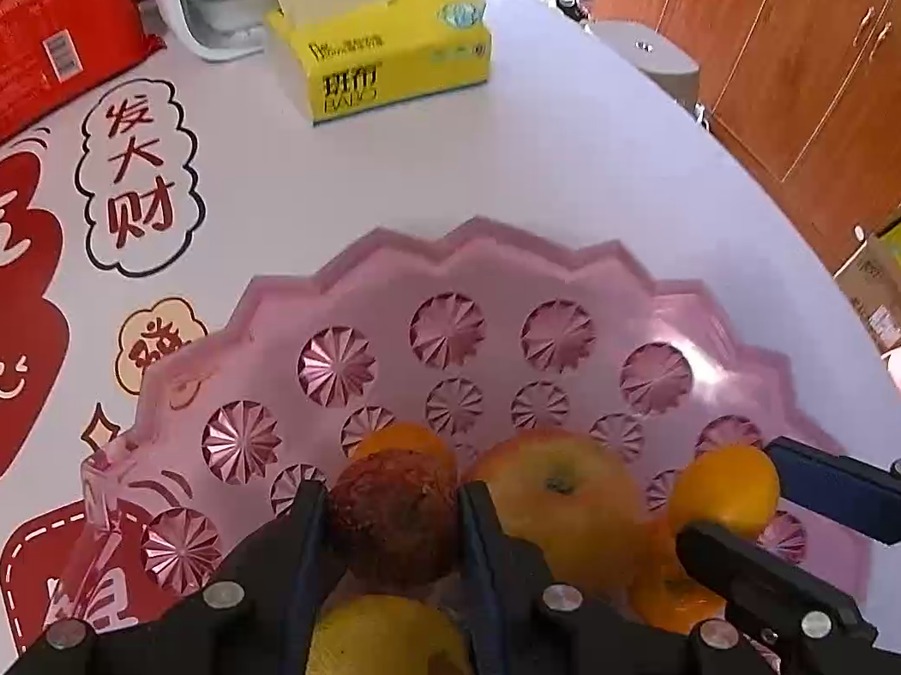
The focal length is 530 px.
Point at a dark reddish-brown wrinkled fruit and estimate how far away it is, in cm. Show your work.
Pixel: (393, 504)
Edge pixels: (329, 518), (455, 518)
Size in the image = 455 - 329 = 126 px
Actual size ≈ 2.7 cm
Depth = focal length * actual size / size in the image = 530 * 2.7 / 126 = 11.4 cm
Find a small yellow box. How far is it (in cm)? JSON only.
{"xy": [375, 26], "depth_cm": 28.2}
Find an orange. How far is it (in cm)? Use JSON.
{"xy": [731, 486], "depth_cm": 11.2}
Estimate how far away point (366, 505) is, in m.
0.106
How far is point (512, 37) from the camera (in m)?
0.379
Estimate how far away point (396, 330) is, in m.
0.190
